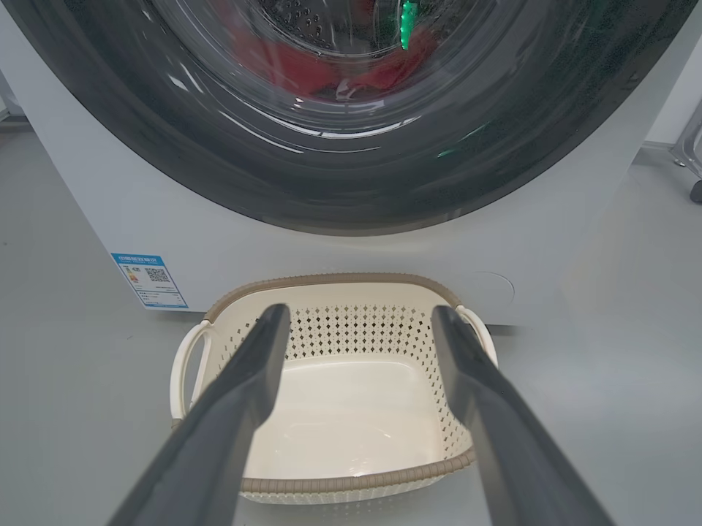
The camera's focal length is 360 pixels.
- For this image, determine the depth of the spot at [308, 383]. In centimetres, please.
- About 46.6 cm
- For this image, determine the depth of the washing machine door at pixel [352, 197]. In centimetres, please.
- About 33.2 cm
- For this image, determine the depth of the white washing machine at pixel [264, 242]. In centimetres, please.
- About 42.4 cm
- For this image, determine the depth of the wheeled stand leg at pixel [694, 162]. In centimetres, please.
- About 85.8 cm
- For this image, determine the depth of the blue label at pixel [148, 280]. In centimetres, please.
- About 48.7 cm
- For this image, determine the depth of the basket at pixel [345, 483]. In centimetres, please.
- About 26.9 cm
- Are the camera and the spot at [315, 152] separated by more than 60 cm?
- No
